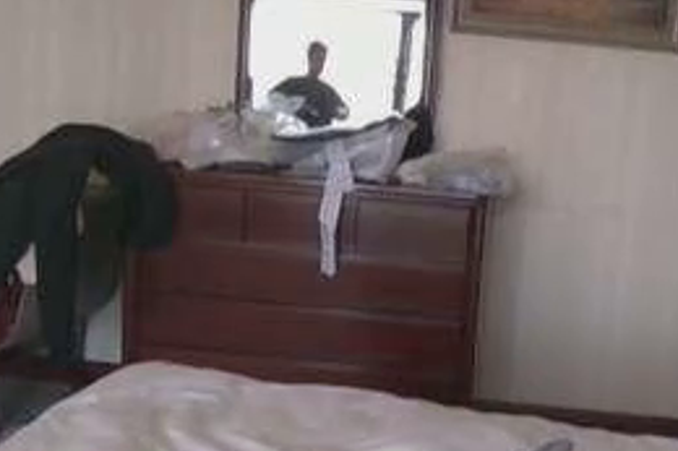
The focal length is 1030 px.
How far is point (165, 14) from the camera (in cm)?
368.6
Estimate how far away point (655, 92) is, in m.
3.584
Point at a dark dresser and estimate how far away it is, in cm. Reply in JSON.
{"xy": [235, 295], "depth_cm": 332.2}
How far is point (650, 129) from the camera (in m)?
3.607
